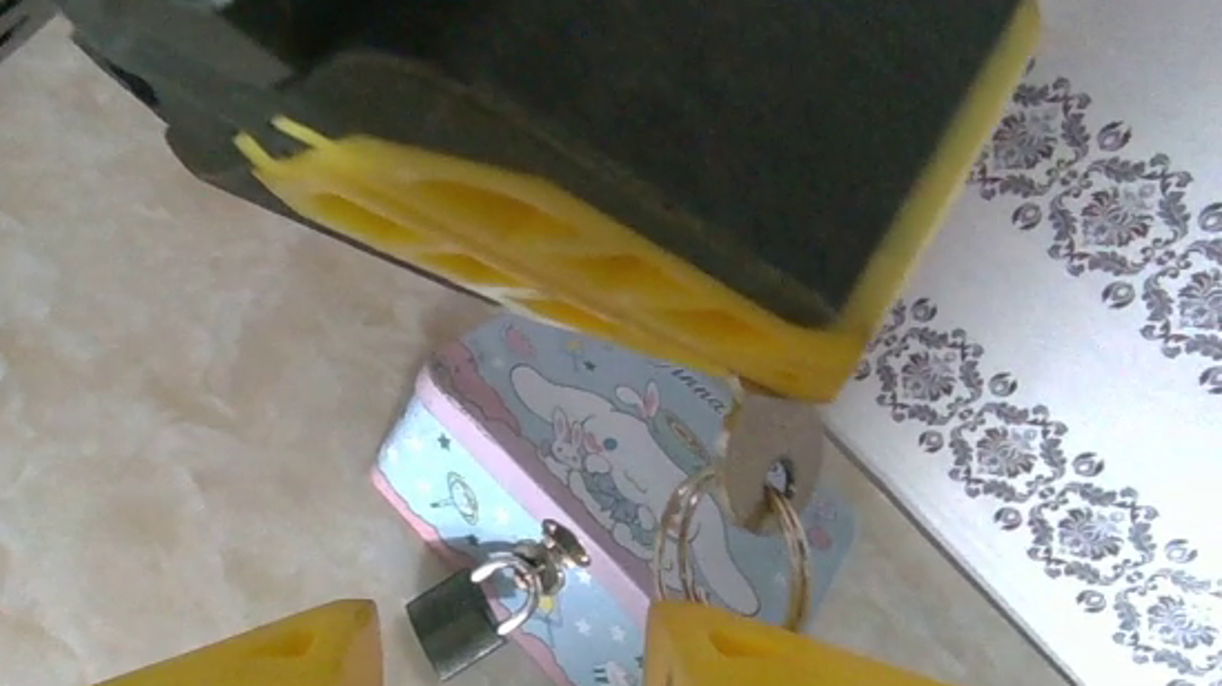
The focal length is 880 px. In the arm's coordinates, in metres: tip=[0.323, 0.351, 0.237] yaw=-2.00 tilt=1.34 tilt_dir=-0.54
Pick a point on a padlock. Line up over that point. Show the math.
Padlock: pixel (457, 626)
Where the gripper would land: (516, 645)
Gap right in the image ≈ 0.073 m (measured parallel to the ground, though from here the point appears left of the landing spot)
Gap up in the image ≈ 0.125 m
Image right, in the arm's axes = (cos(yaw), sin(yaw)) = (cos(-2.00), sin(-2.00)) = (-0.416, -0.909)
Image up, in the arm's axes = (-sin(yaw), cos(yaw)) = (0.909, -0.416)
Move = gap right × image right + gap up × image up = 0.073 × (-0.416, -0.909) + 0.125 × (0.909, -0.416) = (0.083, -0.118) m
Goal = tip + move = (0.323, 0.351) + (0.083, -0.118) = (0.406, 0.233) m
Distance to move = √(0.083² + (-0.118)²) = 0.144 m
Lined up before the move (within 0.02 m)? 0.144 ≥ 0.02, so no
